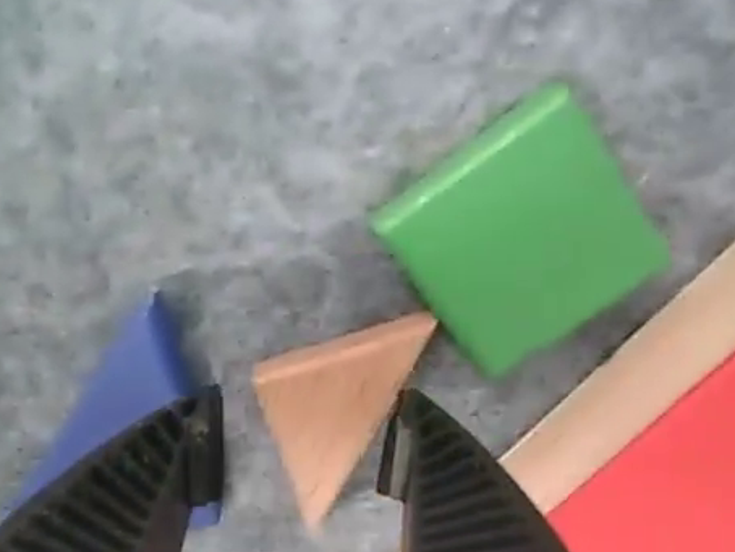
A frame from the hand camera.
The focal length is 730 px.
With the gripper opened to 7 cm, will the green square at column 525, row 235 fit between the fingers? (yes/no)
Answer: Yes.
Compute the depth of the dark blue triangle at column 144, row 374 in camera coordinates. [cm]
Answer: 12.4 cm.
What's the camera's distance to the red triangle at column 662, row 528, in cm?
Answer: 13.3 cm.
